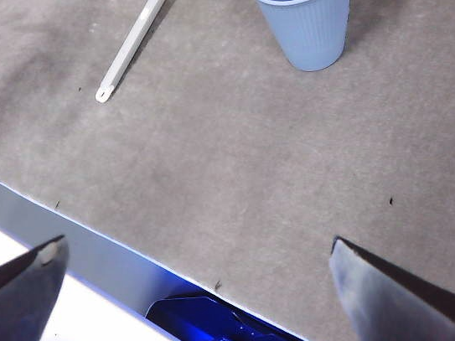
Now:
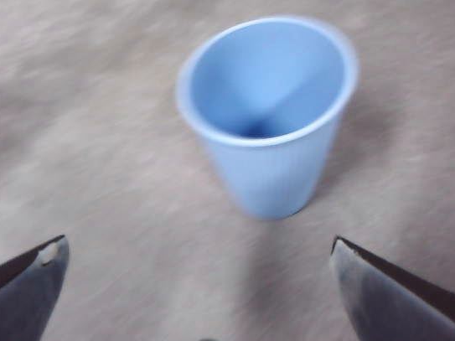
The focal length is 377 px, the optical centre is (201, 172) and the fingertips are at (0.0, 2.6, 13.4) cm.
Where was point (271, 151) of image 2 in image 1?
[306, 7]
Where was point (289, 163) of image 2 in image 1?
[319, 16]
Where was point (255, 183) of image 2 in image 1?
[300, 35]
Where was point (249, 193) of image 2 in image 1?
[296, 47]
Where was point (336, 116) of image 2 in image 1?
out of view
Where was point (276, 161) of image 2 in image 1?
[310, 14]
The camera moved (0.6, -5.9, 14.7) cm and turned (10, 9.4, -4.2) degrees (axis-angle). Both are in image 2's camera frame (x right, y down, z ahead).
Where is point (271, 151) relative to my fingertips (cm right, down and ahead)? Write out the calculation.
In image 1: (306, 7)
Lens distortion: small
Without the rotation = (306, 7) rotated by (-10, -9.4, 4.2) degrees = (246, 90)
Disparity in y = 90 − 151 = -61 px
Pixels from centre = 90 − 172 = -82 px
Depth = (focal length × move down − pixels from centre × move ahead) / disparity = (377 × (-5.9) − (-82) × 14.7) / (-61) = (-2224.3 − (-1205.4)) / (-61) = -1018.9 / (-61) = 16.7 cm
Right of the camera = (x − centre x) × depth / focal length = (271 − 201) × 16.7 / 377 = 3.1 cm
Down from the camera = (y − centre y) × depth / focal length = (151 − 172) × 16.7 / 377 = -0.9 cm
Offset = (right, down, depth) − fingertips = (3.1, -0.9, 16.7) − (0.0, 2.6, 13.4) = (3.1, -3.5, 3.3) cm
Between the fingers? no
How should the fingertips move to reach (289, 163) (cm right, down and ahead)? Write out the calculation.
In image 1: (319, 16)
Lens distortion: small
Without the rotation = (319, 16) rotated by (-10, -9.4, 4.2) degrees = (257, 99)
Disparity in y = 99 − 163 = -64 px
Pixels from centre = 99 − 172 = -73 px
Depth = (focal length × move down − pixels from centre × move ahead) / disparity = (377 × (-5.9) − (-73) × 14.7) / (-64) = (-2224.3 − (-1073.1)) / (-64) = -1151.2 / (-64) = 18.0 cm
Right of the camera = (x − centre x) × depth / focal length = (289 − 201) × 18.0 / 377 = 4.2 cm
Down from the camera = (y − centre y) × depth / focal length = (163 − 172) × 18.0 / 377 = -0.4 cm
Offset = (right, down, depth) − fingertips = (4.2, -0.4, 18.0) − (0.0, 2.6, 13.4) = (4.2, -3.0, 4.6) cm
Between the fingers? no
